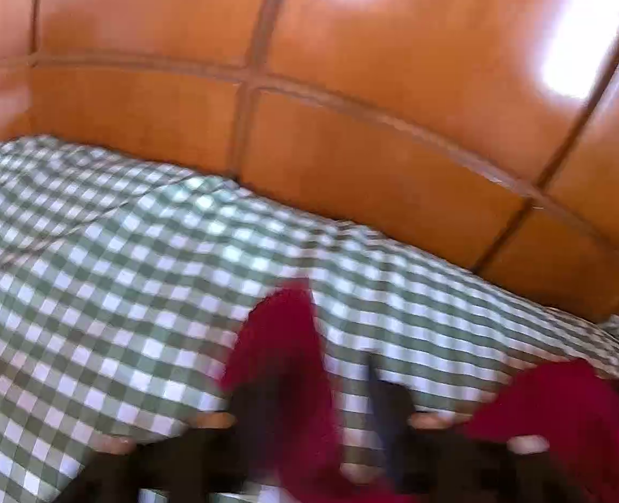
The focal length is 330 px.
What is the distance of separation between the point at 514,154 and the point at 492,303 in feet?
0.646

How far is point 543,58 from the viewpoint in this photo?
0.264m

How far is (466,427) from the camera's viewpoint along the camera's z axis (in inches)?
9.09

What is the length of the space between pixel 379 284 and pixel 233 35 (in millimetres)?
331

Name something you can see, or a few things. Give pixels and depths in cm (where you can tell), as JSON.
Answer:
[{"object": "dark red garment", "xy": [559, 418]}, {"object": "green-and-white checked bedcover", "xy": [48, 294], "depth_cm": 22.1}]

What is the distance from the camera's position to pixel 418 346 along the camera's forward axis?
0.289 metres

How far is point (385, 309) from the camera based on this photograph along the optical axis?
1.014 feet

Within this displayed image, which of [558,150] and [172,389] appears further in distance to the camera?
[558,150]

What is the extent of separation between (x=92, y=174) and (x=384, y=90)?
1.170 feet

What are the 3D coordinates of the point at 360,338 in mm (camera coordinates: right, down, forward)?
(45, 76, 281)

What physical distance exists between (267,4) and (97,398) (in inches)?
16.05

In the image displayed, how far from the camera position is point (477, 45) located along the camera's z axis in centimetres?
28.3

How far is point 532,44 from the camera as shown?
0.259 metres

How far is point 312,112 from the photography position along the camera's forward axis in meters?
0.377

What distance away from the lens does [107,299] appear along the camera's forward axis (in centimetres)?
24.1

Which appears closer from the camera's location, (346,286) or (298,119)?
(346,286)

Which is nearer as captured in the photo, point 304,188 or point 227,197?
point 227,197

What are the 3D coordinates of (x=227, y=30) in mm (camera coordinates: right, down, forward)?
(-96, -261, 317)
